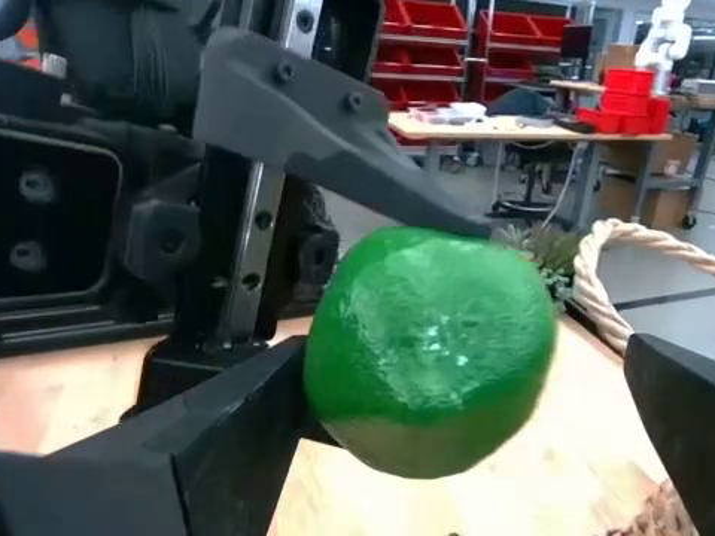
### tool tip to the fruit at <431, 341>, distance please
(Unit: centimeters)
About 3.1cm straight-line.

